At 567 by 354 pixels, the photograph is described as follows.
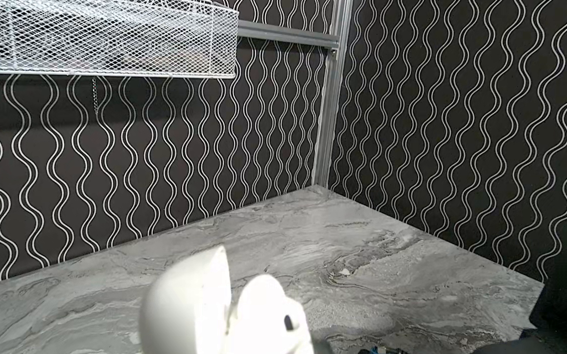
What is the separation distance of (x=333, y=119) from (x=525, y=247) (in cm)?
55.6

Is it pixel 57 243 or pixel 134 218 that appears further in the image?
pixel 134 218

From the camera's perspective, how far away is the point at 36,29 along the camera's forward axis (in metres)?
0.378

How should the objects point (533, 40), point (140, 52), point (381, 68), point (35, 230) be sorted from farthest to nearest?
point (381, 68), point (533, 40), point (35, 230), point (140, 52)

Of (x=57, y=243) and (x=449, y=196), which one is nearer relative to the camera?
(x=57, y=243)

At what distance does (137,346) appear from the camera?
434 mm

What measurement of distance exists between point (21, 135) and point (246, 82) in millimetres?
455

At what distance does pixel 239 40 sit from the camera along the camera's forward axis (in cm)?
75.4

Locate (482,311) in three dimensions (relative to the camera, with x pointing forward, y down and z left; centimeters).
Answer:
(57.6, 20.9, -33.1)

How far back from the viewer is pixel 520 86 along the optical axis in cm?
67.8

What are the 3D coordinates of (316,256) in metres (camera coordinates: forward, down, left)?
(0.673, 0.146, -0.063)

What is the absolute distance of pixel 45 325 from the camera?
17.54 inches

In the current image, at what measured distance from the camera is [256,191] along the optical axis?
912 mm

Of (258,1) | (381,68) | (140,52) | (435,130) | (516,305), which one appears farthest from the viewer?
(381,68)

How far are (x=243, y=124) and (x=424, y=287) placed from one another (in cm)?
51.1

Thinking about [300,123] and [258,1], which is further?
[300,123]

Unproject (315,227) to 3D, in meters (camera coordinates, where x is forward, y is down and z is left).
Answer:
(0.784, 0.107, -0.071)

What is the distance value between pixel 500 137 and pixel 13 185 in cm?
91.0

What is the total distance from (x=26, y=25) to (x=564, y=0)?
839 millimetres

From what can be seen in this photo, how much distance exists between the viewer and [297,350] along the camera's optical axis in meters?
0.074

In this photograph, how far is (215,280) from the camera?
0.255 feet

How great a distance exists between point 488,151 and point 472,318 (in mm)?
350

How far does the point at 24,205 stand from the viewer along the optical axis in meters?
0.540
